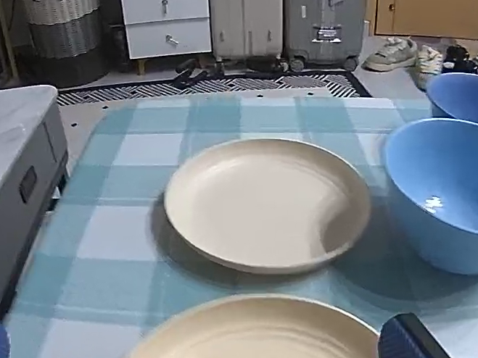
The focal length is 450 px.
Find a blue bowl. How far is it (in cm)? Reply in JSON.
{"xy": [472, 194], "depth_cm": 37.7}
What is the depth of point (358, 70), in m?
1.763
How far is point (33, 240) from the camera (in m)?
0.777
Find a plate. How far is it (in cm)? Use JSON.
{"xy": [254, 204], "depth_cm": 43.5}
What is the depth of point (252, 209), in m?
0.429
